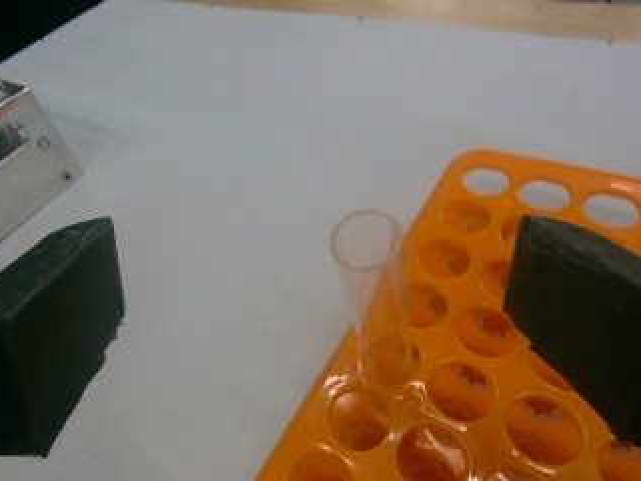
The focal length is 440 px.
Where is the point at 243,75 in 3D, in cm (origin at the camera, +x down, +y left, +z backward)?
(-14.6, 6.9, -37.9)

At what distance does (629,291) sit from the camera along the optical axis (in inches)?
2.67

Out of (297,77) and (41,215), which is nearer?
(41,215)

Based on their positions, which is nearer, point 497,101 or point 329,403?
point 329,403

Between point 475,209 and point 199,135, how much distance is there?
0.225 metres

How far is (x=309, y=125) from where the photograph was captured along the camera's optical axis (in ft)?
1.033

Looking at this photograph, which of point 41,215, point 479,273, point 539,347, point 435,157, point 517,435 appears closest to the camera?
point 539,347

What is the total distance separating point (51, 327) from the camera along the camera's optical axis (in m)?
0.065

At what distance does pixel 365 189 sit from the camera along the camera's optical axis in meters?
0.264

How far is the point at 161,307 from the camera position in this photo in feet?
0.746

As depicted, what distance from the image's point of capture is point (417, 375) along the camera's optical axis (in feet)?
0.453

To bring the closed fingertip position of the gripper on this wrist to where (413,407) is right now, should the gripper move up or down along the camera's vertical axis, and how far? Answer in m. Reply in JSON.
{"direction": "down", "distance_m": 0.041}

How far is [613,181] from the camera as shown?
0.579 feet

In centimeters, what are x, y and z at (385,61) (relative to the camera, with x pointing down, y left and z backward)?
(-14.4, -5.1, -35.5)

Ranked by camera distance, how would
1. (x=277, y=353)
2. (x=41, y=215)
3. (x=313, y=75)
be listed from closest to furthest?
1. (x=277, y=353)
2. (x=41, y=215)
3. (x=313, y=75)

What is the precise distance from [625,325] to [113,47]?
0.538m

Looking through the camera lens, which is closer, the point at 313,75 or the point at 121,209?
the point at 121,209

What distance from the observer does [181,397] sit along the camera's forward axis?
19.3 centimetres

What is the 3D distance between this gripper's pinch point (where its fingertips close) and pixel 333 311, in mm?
103

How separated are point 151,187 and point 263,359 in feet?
0.532

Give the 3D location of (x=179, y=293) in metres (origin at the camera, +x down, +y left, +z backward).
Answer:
(0.029, 0.078, -0.232)

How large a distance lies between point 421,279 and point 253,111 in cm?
23.0

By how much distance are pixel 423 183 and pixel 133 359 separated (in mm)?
186

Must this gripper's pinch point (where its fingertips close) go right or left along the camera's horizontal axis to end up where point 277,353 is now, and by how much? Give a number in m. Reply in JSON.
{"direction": "left", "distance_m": 0.019}

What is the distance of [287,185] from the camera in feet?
0.906

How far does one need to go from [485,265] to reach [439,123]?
0.159 meters

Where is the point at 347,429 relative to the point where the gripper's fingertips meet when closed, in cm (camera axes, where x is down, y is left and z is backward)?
(4.8, -0.9, -1.9)
